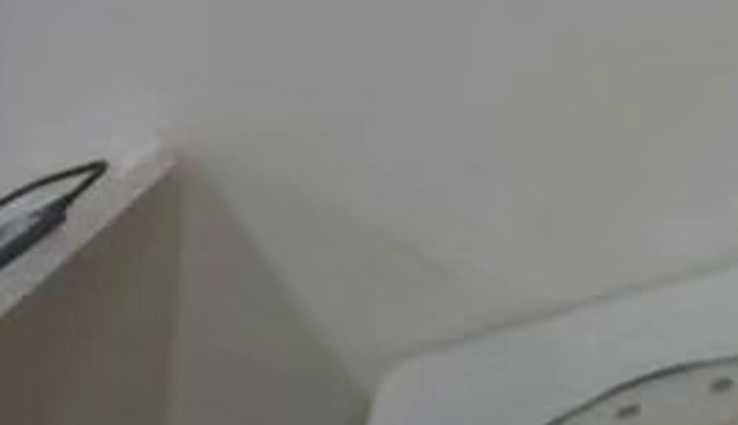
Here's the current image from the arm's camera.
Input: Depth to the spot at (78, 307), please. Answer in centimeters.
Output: Maybe 69.3 cm.
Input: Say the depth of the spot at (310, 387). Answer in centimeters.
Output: 68.9 cm from the camera.
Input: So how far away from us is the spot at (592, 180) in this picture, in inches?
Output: I'd say 23.6 in.
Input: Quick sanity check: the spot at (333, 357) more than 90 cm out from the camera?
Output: No.
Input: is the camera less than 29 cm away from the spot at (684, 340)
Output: No.
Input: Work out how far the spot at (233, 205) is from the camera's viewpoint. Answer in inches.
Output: I'd estimate 25.5 in.
